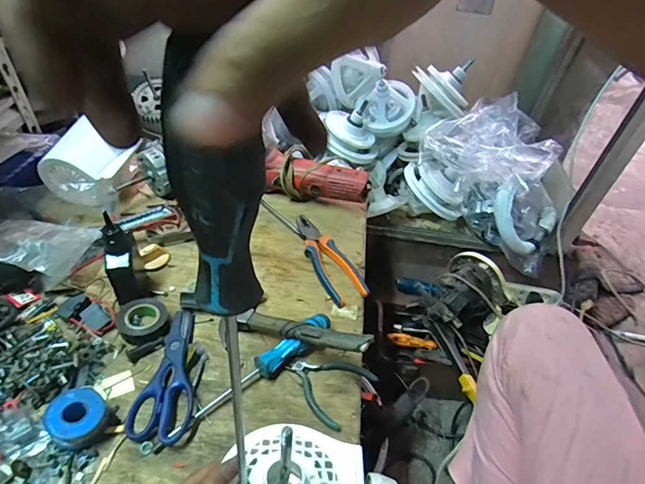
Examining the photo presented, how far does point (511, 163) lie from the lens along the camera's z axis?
33.52 inches

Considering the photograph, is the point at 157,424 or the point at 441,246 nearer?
the point at 157,424

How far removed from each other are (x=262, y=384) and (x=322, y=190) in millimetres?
355

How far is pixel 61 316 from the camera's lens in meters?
0.535

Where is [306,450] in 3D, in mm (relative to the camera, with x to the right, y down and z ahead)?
(-13, 174, 331)

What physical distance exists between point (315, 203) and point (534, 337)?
0.424 meters

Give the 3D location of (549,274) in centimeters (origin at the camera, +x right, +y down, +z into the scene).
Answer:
(53.1, 7.7, 94.0)

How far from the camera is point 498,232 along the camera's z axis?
0.886 metres

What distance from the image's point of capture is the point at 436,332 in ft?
2.599

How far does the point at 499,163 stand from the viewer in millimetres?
859

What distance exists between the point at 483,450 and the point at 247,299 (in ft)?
1.543

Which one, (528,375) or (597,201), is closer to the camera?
(528,375)

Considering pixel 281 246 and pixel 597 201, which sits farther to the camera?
pixel 597 201

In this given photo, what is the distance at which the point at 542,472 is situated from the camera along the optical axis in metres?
0.439

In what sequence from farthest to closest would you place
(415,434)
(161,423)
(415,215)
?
(415,215) → (415,434) → (161,423)

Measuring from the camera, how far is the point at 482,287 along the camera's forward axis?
0.783m

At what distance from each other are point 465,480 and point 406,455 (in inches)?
9.41

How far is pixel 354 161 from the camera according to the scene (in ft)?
3.165

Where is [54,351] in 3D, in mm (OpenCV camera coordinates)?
(-301, 124, 461)

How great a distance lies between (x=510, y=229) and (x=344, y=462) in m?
0.687

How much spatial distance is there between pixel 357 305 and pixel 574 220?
23.50 inches

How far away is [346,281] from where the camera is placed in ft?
2.074

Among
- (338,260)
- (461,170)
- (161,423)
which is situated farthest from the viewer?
(461,170)
